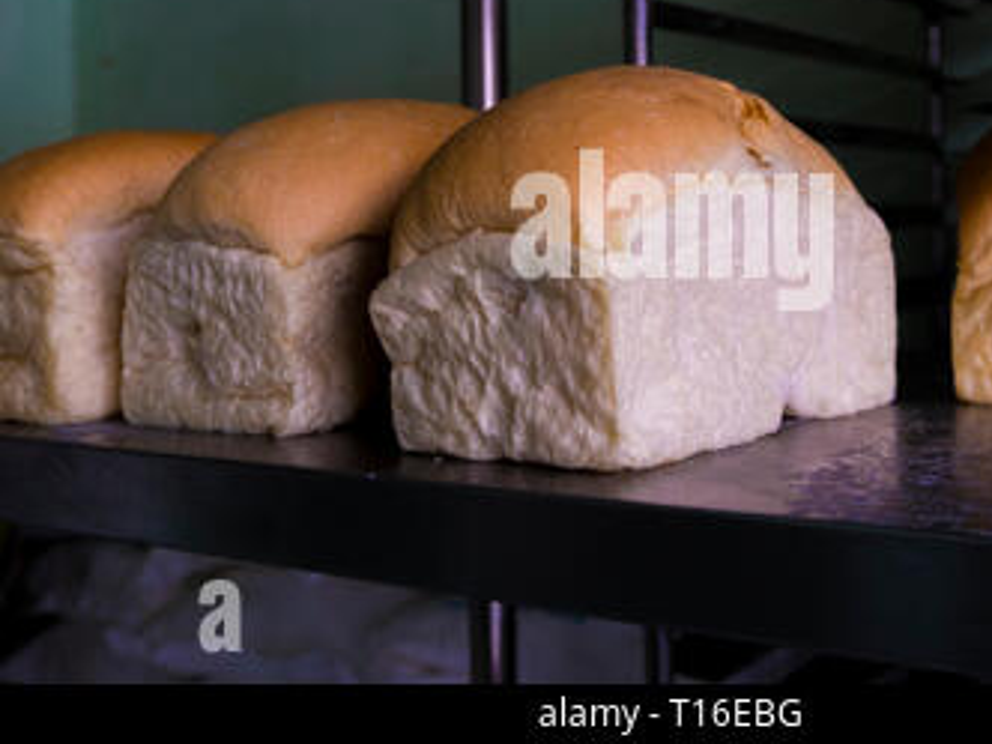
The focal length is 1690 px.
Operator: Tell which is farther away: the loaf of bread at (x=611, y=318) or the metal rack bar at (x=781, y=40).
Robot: metal rack bar
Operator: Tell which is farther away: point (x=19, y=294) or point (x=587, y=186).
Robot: point (x=19, y=294)
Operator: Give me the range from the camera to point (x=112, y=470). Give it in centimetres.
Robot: 74.9
